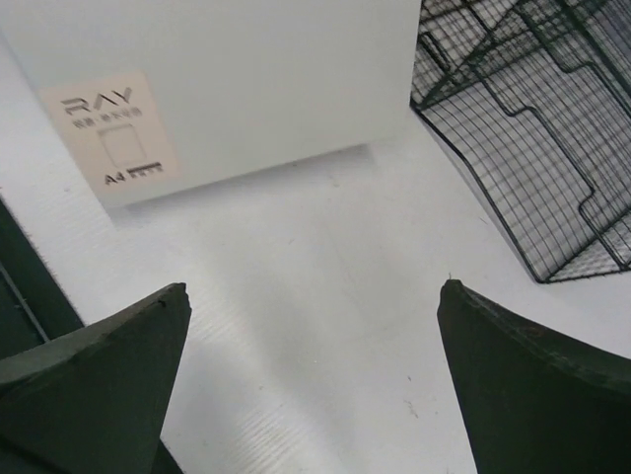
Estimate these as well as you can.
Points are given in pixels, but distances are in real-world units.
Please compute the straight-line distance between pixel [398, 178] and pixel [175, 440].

Around 297 millimeters.

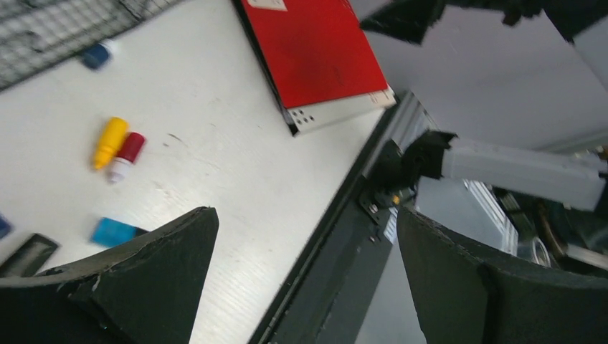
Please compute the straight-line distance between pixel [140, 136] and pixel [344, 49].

Around 442 millimeters.

